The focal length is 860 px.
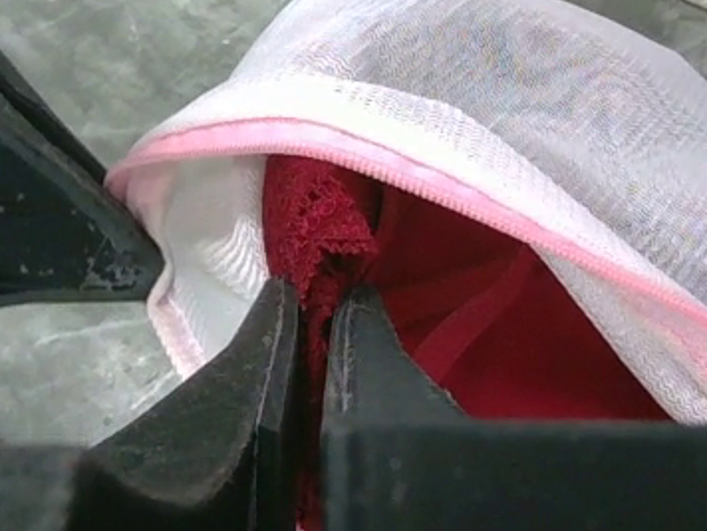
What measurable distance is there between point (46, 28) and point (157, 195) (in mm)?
170

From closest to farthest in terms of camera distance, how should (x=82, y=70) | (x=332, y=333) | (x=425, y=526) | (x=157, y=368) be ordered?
(x=425, y=526), (x=332, y=333), (x=157, y=368), (x=82, y=70)

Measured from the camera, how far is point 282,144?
14.3 centimetres

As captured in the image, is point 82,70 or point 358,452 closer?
point 358,452

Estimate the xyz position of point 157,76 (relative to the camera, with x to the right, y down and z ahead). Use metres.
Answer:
(-0.070, -0.067, 0.303)

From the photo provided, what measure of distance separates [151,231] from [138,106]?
123mm

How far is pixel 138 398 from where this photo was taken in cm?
28.3

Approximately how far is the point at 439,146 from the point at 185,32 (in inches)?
7.65

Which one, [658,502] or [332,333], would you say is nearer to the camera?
[658,502]

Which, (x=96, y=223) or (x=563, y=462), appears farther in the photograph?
(x=96, y=223)

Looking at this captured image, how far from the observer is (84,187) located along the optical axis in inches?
7.13

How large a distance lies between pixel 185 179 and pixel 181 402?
90 millimetres

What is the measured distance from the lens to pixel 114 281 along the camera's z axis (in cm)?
19.5

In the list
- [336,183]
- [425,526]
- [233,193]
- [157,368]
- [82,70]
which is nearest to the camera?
[425,526]

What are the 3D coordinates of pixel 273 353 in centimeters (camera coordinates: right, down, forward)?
(-1.0, 1.1, 10.7)

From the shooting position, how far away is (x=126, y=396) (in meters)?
0.284

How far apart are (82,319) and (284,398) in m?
0.215

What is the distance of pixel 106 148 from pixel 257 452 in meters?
0.245

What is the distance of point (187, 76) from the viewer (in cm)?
30.0

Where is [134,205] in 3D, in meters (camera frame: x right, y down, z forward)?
(-0.049, -0.013, 0.192)

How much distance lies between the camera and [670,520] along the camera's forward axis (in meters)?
0.032

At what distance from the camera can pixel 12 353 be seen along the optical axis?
29.7 centimetres

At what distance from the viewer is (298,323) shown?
4.85 inches
